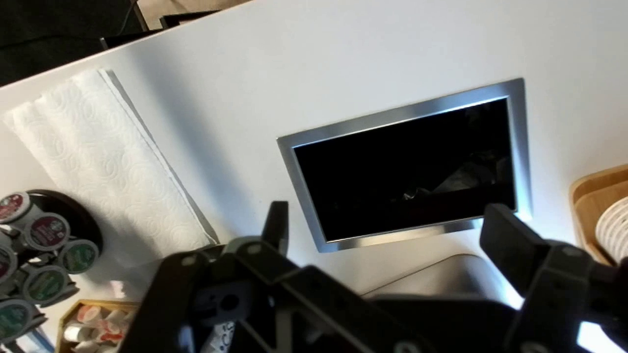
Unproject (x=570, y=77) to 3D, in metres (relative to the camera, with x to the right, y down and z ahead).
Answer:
(0.253, -0.101, 0.360)

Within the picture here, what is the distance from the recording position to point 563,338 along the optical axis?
0.237ft

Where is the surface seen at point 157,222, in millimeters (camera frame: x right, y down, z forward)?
(-236, 66, 532)

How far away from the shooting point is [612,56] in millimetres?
346

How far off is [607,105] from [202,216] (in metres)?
0.499

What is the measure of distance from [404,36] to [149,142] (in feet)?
1.106

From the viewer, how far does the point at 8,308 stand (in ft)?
1.359

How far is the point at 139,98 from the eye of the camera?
17.42 inches

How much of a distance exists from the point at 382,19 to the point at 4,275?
0.513 m

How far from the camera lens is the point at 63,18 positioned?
1.244 meters

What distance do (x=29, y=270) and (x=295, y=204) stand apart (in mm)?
341

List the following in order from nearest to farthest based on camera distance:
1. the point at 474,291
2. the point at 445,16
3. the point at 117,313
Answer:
the point at 445,16 < the point at 474,291 < the point at 117,313

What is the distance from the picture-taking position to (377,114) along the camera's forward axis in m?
0.408

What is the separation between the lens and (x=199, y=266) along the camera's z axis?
105mm

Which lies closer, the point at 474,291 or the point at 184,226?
the point at 474,291

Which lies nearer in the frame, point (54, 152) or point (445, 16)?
point (445, 16)

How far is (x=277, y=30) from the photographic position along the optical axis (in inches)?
14.98

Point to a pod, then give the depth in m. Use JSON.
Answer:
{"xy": [47, 230], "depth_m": 0.476}
